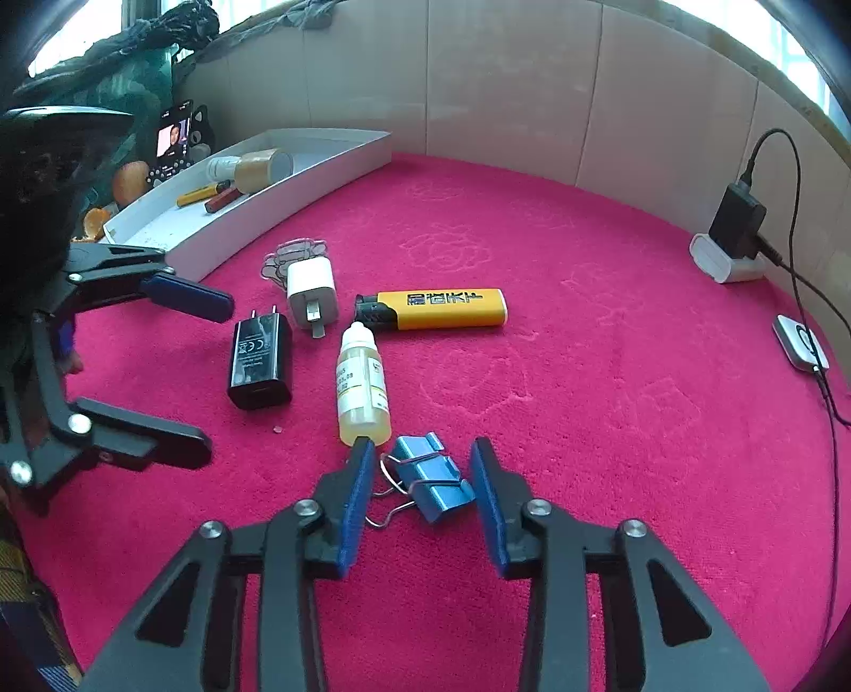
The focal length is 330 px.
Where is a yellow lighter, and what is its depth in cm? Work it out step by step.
Position in the image: (441, 309)
Edges: (355, 313), (506, 305)
Span in the image = √((506 − 355)² + (313 − 305)²) = 151 px
Real span ≈ 7.8 cm
Distance = focal length × real span / span in the image = 330 × 7.8 / 151 = 17.0 cm
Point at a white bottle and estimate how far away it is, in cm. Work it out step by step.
Position in the image: (361, 390)
Edges: (336, 386), (385, 381)
Span in the image = √((385 − 336)² + (386 − 381)²) = 49 px
Real span ≈ 2.0 cm
Distance = focal length × real span / span in the image = 330 × 2.0 / 49 = 13.5 cm
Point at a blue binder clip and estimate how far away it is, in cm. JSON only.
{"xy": [430, 477], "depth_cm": 10.7}
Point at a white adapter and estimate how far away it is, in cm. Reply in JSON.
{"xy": [311, 294], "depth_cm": 15.6}
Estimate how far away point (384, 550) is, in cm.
10.4
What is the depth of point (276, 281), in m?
0.187
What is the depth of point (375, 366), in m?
0.137
